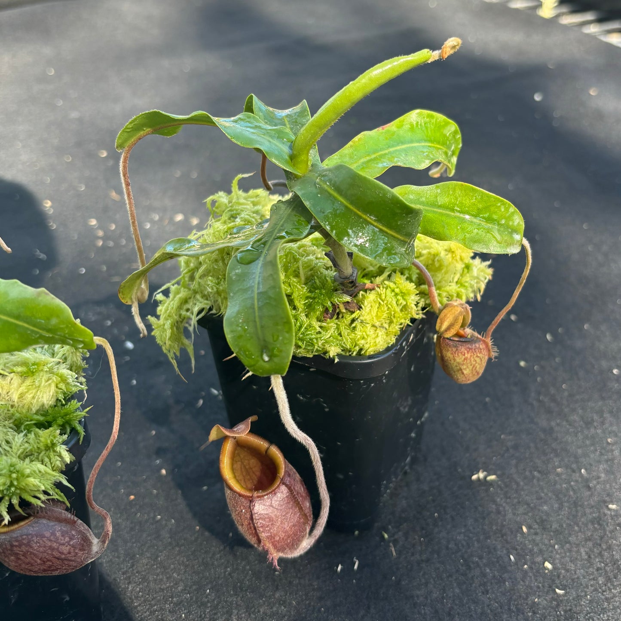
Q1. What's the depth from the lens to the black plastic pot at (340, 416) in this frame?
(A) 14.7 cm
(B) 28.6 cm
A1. B

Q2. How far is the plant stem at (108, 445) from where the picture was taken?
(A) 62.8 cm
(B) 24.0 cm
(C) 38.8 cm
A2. B

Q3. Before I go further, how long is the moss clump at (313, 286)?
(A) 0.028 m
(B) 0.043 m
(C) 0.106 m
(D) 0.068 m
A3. C

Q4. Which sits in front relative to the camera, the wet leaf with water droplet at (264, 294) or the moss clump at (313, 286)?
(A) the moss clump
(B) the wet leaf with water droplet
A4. B

